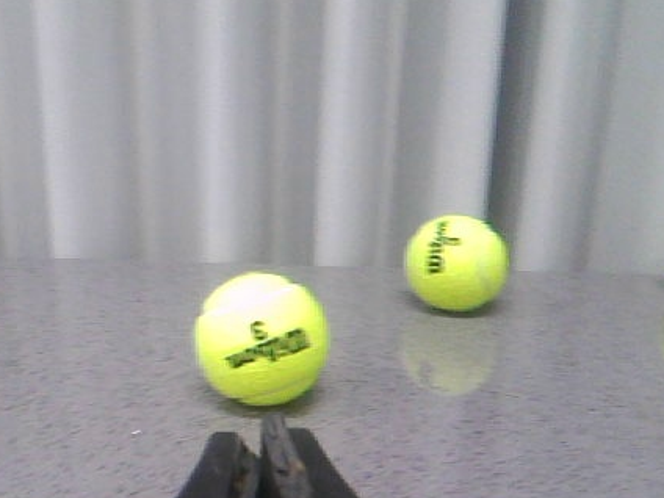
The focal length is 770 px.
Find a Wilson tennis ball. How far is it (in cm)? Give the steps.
Pixel: (454, 256)
Endpoints: (404, 263), (508, 263)
Span in the image = 508 − 404 = 104 px
Real span ≈ 6.9 cm
Depth = focal length × real span ÷ span in the image = 770 × 6.9 ÷ 104 = 51.1 cm
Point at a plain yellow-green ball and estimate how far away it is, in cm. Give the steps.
Pixel: (260, 332)
Endpoints: (194, 339), (328, 339)
Span in the image = 328 − 194 = 134 px
Real span ≈ 6.6 cm
Depth = focal length × real span ÷ span in the image = 770 × 6.6 ÷ 134 = 37.9 cm
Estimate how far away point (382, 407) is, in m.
0.397
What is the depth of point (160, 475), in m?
0.332
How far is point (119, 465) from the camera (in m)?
0.338
